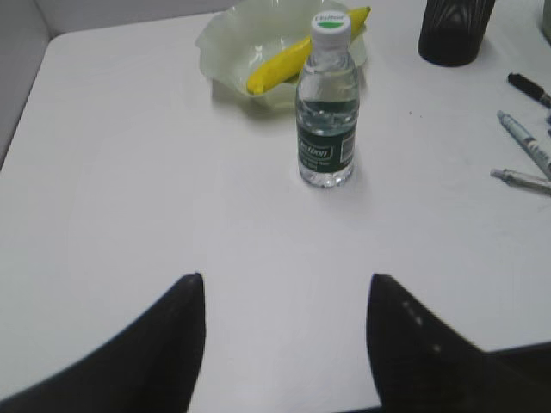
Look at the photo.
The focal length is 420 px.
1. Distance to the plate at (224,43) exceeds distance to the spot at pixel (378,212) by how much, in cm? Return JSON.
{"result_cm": 15.0}
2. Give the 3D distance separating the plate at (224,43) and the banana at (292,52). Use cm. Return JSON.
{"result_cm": 10.0}
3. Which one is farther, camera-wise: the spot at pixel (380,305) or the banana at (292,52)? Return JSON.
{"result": "banana at (292,52)"}
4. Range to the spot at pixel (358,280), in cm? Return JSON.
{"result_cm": 37.7}
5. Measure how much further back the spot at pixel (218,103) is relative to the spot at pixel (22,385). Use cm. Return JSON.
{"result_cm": 20.9}
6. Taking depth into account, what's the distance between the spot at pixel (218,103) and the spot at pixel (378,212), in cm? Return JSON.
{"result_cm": 25.5}
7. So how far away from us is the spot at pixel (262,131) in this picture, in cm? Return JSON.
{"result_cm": 50.9}
